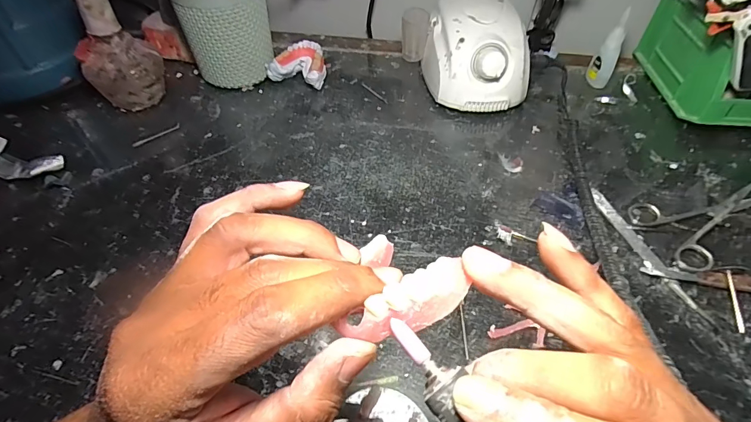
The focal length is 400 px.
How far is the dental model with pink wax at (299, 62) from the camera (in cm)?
47.0
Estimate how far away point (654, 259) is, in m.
0.32
